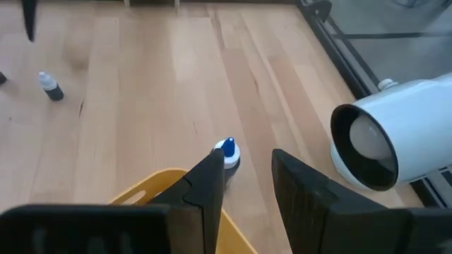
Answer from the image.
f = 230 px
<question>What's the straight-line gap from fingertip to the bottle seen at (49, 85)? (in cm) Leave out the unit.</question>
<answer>34.3</answer>
